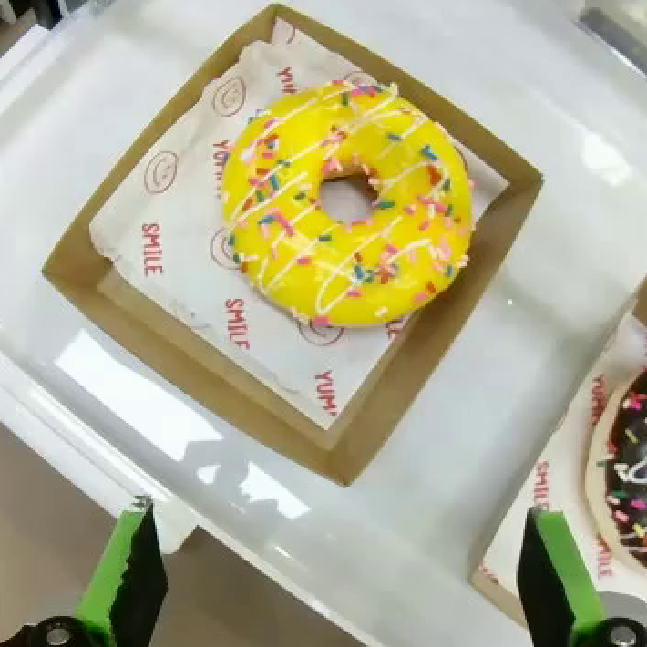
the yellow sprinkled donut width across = 9 centimetres.
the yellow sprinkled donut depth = 22 centimetres.
